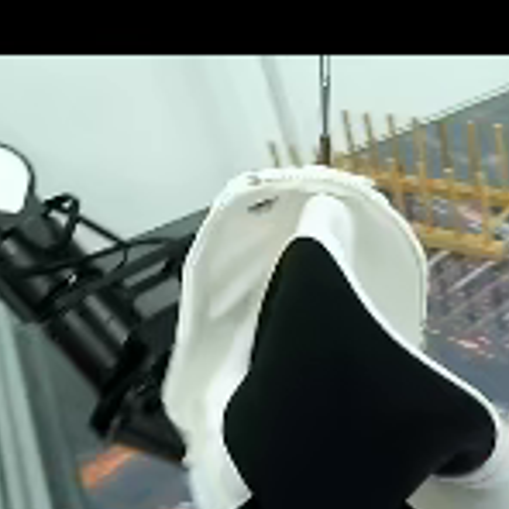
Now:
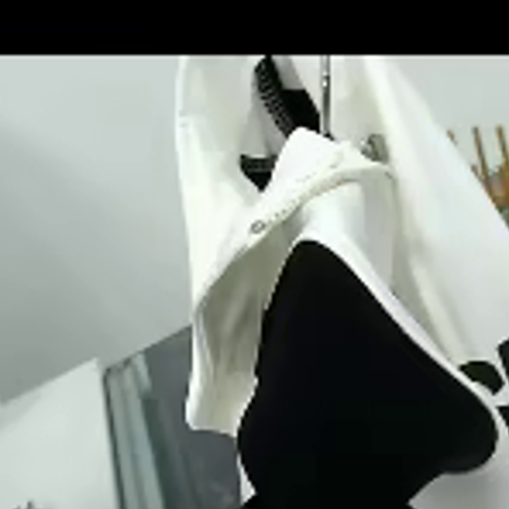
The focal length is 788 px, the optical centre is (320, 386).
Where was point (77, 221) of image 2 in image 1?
out of view
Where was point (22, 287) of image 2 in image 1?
out of view
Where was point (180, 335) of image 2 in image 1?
hidden
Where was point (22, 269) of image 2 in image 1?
out of view
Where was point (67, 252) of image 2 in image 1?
out of view
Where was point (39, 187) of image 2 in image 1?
out of view
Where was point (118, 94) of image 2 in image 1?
out of view
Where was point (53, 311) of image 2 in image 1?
out of view
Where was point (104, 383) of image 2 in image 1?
out of view
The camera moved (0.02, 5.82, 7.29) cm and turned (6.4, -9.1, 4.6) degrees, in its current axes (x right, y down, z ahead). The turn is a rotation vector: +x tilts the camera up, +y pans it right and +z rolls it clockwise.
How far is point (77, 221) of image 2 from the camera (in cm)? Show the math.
In image 1: out of view, so can't triangulate
Depth ≈ 99.1 cm
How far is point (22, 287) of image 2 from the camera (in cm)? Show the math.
In image 1: out of view, so can't triangulate
Depth ≈ 100.4 cm
